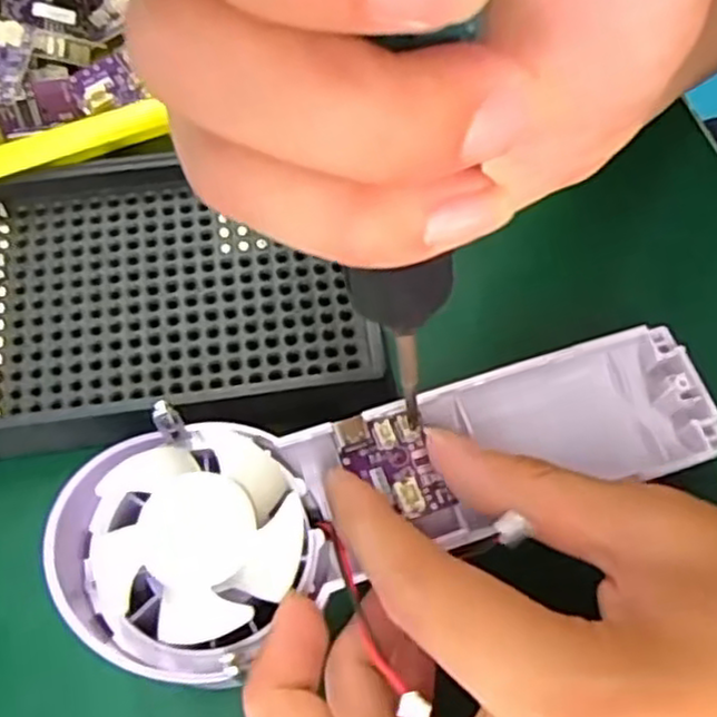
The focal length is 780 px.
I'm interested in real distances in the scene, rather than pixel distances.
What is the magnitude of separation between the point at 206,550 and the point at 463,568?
0.195 ft

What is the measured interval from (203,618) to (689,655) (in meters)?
0.100

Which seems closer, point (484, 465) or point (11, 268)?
point (484, 465)

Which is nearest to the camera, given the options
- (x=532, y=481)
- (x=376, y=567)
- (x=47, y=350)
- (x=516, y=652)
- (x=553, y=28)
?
(x=553, y=28)

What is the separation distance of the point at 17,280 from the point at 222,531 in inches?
4.81

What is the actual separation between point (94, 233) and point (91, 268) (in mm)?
13

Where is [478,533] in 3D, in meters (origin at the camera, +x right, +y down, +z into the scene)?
(0.031, 0.045, 0.200)

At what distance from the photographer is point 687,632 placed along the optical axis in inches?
5.58

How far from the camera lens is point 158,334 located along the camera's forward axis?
0.792ft

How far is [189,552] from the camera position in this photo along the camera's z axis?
0.179 meters

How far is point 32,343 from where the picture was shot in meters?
0.241

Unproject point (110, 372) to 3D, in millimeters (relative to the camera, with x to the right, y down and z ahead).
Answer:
(-75, 4, 237)

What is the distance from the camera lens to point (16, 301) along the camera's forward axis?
24.7 centimetres

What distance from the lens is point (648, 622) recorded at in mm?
145

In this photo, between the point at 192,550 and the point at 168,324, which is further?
the point at 168,324

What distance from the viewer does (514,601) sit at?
15.3cm

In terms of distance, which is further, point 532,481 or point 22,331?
point 22,331

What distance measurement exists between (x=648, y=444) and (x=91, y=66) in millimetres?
230

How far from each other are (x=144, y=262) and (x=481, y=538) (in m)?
0.137

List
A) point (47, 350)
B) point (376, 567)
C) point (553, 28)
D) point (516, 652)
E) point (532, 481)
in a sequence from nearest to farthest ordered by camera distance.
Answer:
point (553, 28), point (516, 652), point (376, 567), point (532, 481), point (47, 350)

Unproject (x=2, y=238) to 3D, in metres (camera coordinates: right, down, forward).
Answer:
(-0.116, -0.039, 0.257)

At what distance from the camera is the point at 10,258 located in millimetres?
253

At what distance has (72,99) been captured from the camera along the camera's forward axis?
275mm
